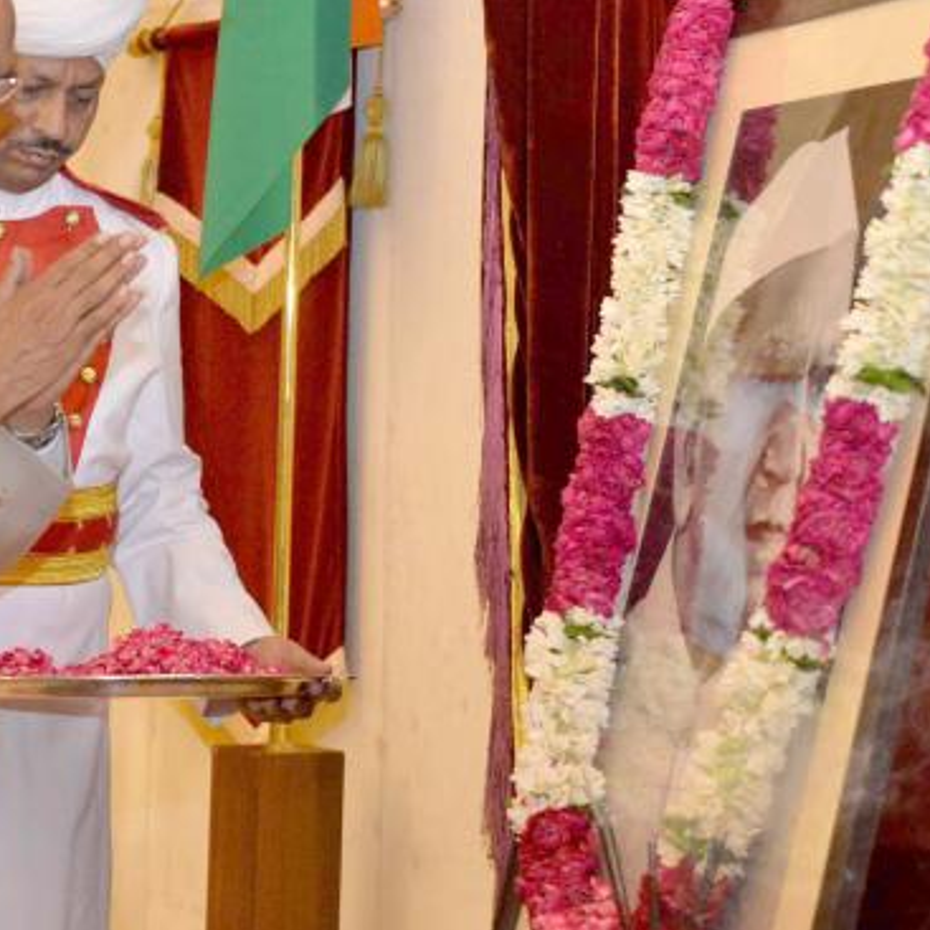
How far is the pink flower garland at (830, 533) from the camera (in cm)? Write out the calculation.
Endpoints: (871, 403), (792, 636)
Actual size ≈ 32.5 cm
Size in the image = √((871 − 792)² + (636 − 403)²) = 246 px
Focal length ≈ 2460 px
Distance from the camera = focal length × actual size / size in the image = 2460 × 32.5 / 246 = 325.0 cm
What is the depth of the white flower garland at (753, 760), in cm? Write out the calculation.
Endpoints: (797, 636), (697, 871)
Actual size ≈ 35.0 cm
Size in the image = √((797 − 697)² + (871 − 636)²) = 255 px
Distance from the camera = focal length × actual size / size in the image = 2460 × 35.0 / 255 = 337.6 cm
